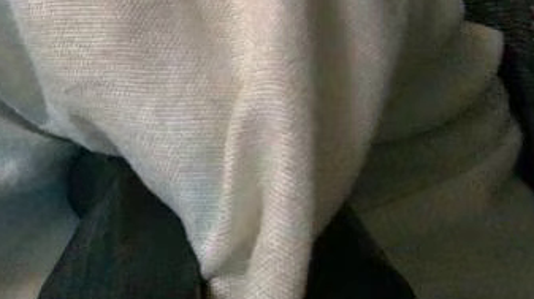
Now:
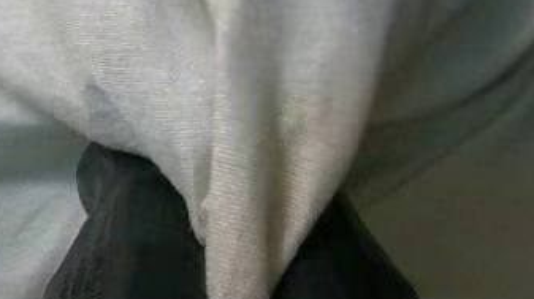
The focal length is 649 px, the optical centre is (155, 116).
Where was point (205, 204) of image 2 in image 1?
moved
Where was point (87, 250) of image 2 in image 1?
on the gripper
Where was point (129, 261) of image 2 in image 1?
on the gripper
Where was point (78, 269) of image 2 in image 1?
on the gripper
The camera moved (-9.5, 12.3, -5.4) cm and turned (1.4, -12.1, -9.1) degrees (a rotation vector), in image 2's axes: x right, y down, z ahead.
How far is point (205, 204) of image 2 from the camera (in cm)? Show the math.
In image 1: it moved, so can't triangulate
Depth by eye ~ 6.3 cm
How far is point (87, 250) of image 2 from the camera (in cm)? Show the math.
In image 1: it moves with the camera, so can't triangulate
Depth by eye ~ 6.8 cm
